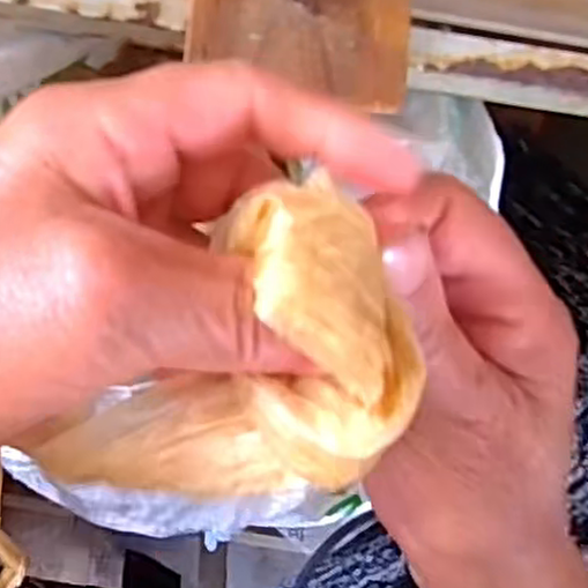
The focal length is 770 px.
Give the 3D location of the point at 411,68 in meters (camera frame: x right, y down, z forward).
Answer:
(0.055, -0.108, 0.368)

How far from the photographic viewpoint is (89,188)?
5.86 inches

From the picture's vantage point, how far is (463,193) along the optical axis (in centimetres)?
20.3

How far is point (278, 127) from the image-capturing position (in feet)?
0.540

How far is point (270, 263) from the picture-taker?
0.146 metres

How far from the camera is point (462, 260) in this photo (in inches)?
7.87

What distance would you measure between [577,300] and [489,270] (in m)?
0.330

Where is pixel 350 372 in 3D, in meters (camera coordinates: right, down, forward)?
(0.009, 0.013, 0.148)

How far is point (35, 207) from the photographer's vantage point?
0.467 ft

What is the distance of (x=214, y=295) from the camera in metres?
0.150

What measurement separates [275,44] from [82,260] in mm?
229

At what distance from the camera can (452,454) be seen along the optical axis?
196 mm

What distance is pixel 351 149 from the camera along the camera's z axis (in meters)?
0.169

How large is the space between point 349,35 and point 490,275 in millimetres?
185

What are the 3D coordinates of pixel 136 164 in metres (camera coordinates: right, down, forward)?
(-0.033, -0.027, 0.155)
